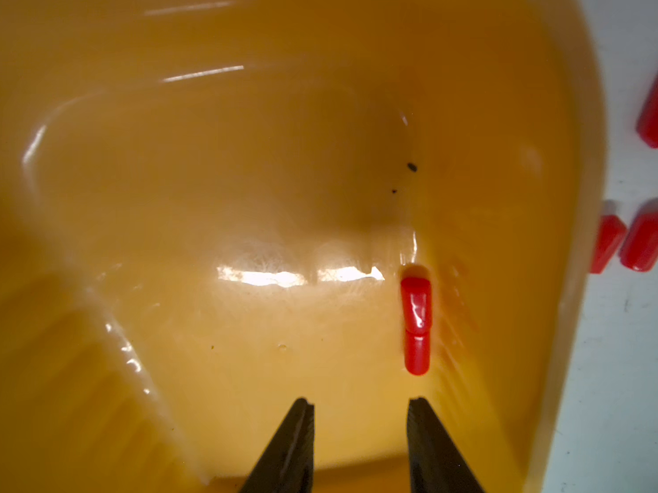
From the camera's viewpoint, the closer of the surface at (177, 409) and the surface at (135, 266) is the surface at (135, 266).
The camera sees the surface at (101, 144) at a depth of ten centimetres.
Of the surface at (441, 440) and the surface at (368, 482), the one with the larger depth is the surface at (368, 482).
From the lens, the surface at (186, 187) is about eleven centimetres away.
